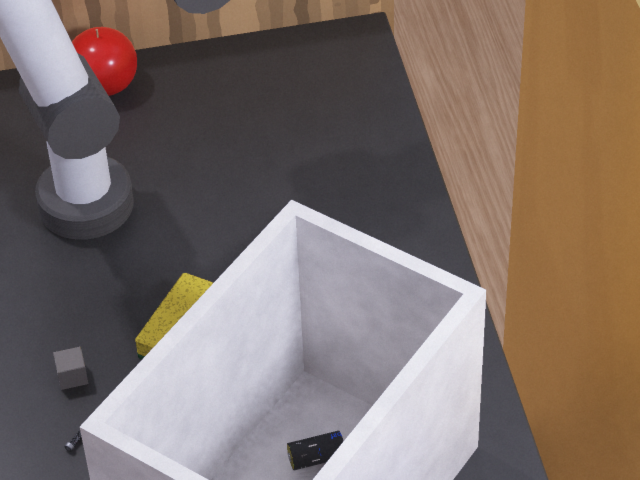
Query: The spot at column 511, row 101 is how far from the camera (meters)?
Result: 3.33 metres
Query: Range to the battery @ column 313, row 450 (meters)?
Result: 1.73 metres
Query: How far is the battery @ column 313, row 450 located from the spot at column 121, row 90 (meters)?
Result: 0.55 metres
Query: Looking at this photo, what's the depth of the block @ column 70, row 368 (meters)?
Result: 1.81 metres
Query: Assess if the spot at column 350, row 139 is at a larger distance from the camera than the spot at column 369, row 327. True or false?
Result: True
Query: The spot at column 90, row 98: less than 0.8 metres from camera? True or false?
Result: False
